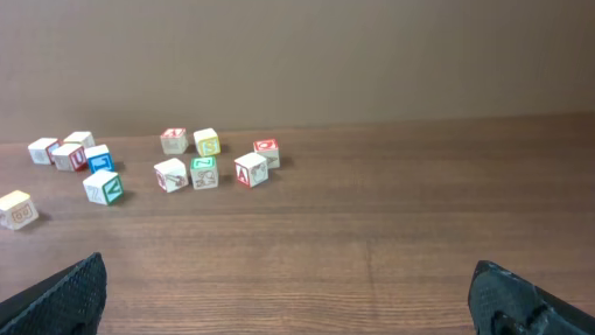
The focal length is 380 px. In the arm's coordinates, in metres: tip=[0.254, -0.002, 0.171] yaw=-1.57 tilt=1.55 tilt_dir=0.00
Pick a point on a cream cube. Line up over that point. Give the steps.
Cream cube: at (13, 207)
Spot straight below the gripper: below the picture
Error right in the picture ≈ -0.318 m
Error up in the picture ≈ 0.273 m
Picture right, in the arm's axes = (cos(yaw), sin(yaw)) = (cos(-1.57), sin(-1.57)) = (0.001, -1.000)
Picture up, in the arm's axes = (-sin(yaw), cos(yaw)) = (1.000, 0.001)
Move = error right × picture right + error up × picture up = -0.318 × (0.001, -1.000) + 0.273 × (1.000, 0.001) = (0.273, 0.318) m
Goal = tip + move = (0.254, -0.002) + (0.273, 0.318) = (0.527, 0.316) m
Length of the move = √(0.273² + 0.318²) = 0.419 m
Lined up before the move (within 0.02 m)? 0.419 ≥ 0.02, so no
